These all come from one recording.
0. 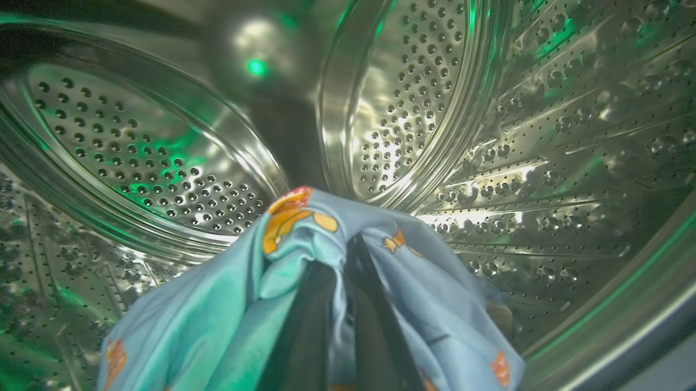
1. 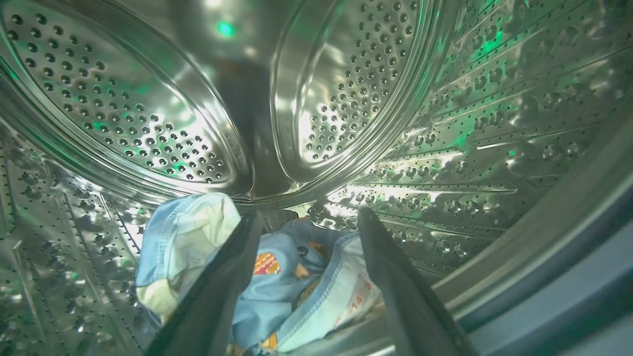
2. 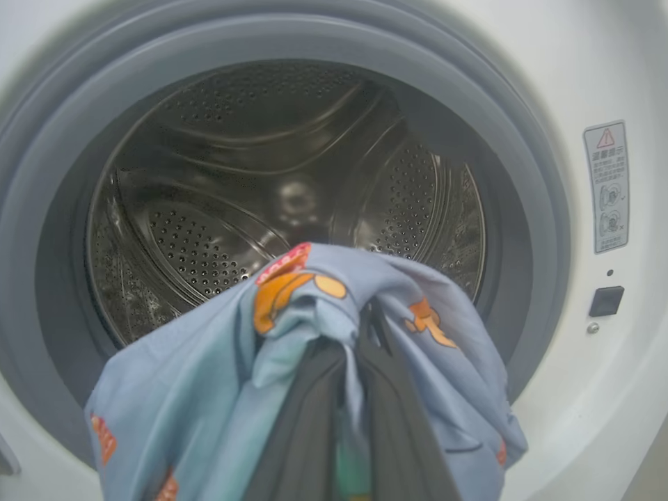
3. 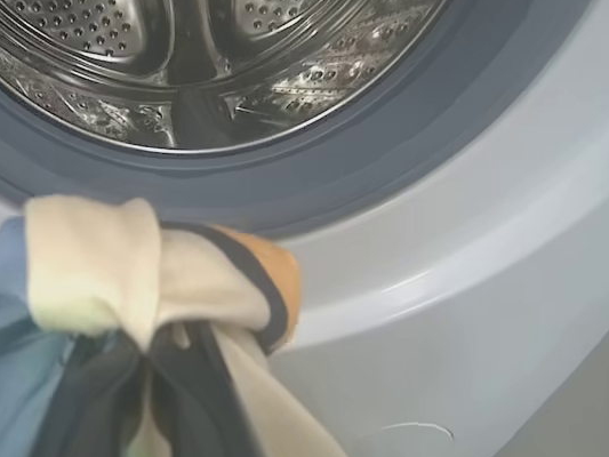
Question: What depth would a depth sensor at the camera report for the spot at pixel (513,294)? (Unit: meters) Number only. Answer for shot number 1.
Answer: 0.095

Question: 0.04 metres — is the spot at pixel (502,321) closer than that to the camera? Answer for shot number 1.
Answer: no

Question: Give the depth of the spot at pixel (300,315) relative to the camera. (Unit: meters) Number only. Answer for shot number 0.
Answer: 0.067

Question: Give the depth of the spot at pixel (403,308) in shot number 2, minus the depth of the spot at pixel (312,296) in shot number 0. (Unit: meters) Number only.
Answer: 0.027

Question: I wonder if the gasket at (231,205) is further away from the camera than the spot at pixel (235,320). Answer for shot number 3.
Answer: yes

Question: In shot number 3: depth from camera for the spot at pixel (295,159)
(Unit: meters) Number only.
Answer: 0.335

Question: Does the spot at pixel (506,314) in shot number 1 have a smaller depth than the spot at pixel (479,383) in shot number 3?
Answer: yes

